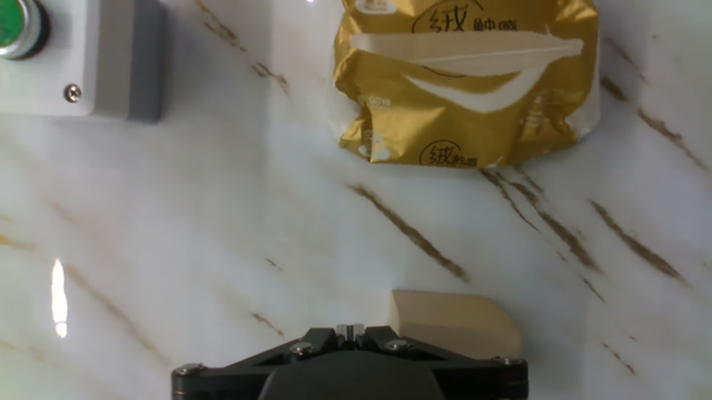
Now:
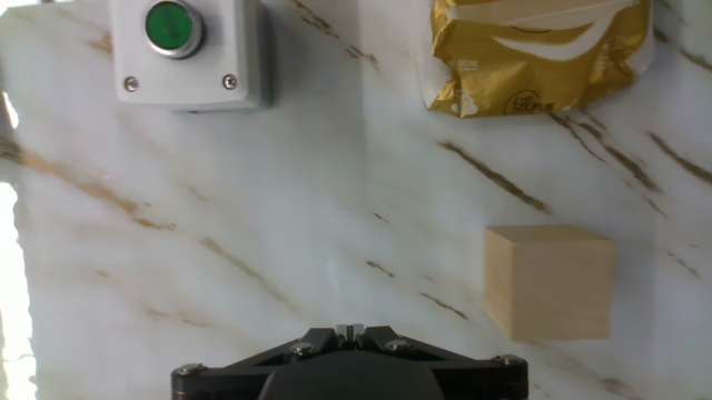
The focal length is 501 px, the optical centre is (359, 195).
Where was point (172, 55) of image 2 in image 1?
[4, 54]
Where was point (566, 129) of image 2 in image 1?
[496, 187]
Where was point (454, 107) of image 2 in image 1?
[362, 149]
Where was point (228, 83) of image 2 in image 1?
[71, 95]
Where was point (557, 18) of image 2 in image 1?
[478, 62]
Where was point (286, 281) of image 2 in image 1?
[156, 326]
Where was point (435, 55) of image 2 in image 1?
[338, 87]
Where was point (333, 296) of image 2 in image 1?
[209, 348]
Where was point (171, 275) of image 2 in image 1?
[25, 302]
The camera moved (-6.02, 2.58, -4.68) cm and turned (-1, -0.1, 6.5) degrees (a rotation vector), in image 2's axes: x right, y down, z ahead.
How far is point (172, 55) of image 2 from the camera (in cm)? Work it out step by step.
In image 1: (4, 54)
Lens distortion: small
Without the rotation = (4, 54) rotated by (1, 0.1, -6.5) degrees = (-10, 86)
Parallax in x = -10 - 172 = -182 px
Pixels from centre = -10 - 359 = -369 px
Depth = (focal length * move right - pixels from centre * move ahead) / parallax = (501 * (-6.02) - (-369) * (-4.68)) / (-182) = (-3016.02 - 1726.92) / (-182) = -4742.94 / (-182) = 26.1 cm
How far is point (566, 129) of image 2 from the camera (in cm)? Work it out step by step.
In image 1: (496, 187)
Lens distortion: small
Without the rotation = (496, 187) rotated by (1, 0.1, -6.5) degrees = (495, 163)
Parallax in x = 495 - 566 = -71 px
Pixels from centre = 495 - 359 = 136 px
Depth = (focal length * move right - pixels from centre * move ahead) / parallax = (501 * (-6.02) - 136 * (-4.68)) / (-71) = (-3016.02 - (-636.48)) / (-71) = -2379.54 / (-71) = 33.5 cm
